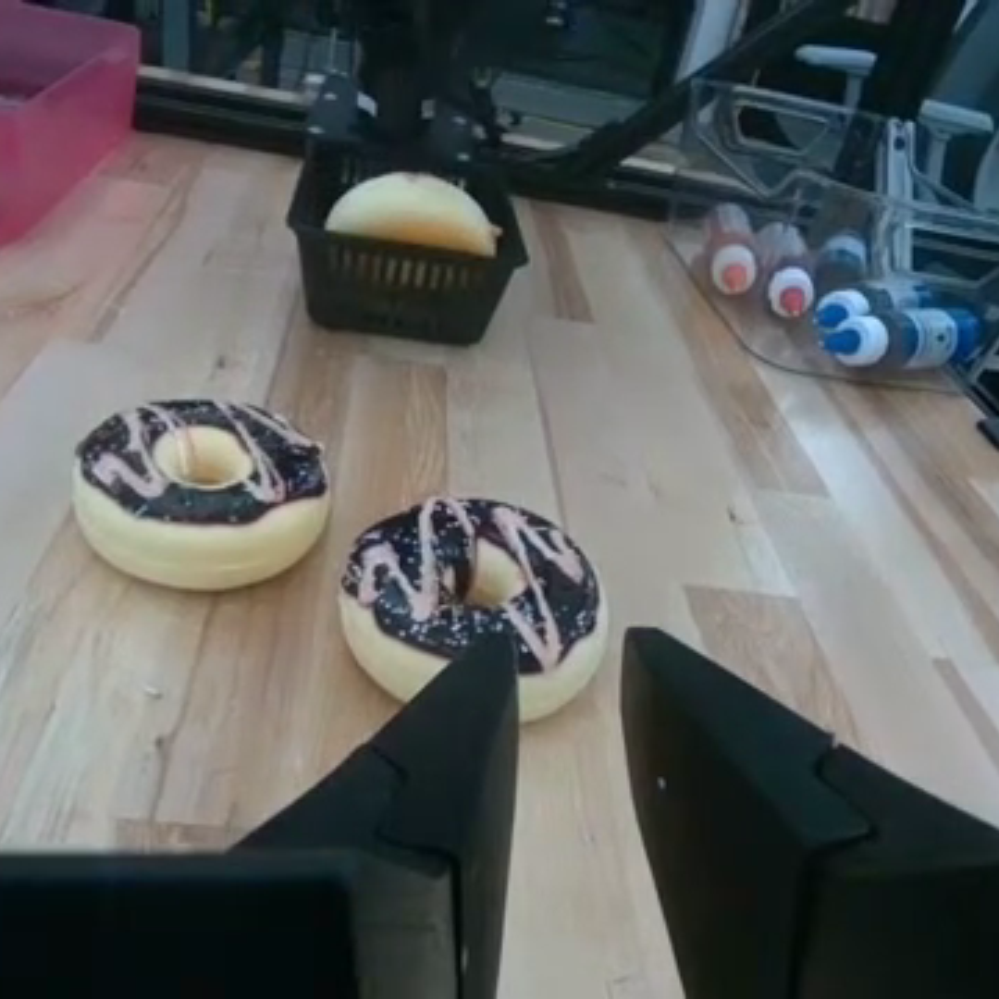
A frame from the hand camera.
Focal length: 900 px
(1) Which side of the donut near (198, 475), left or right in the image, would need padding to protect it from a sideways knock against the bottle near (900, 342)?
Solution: right
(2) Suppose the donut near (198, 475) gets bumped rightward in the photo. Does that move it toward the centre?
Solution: yes
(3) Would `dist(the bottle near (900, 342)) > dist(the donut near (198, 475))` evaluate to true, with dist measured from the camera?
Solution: yes
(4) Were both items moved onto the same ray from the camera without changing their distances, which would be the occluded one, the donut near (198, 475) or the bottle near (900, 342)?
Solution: the bottle
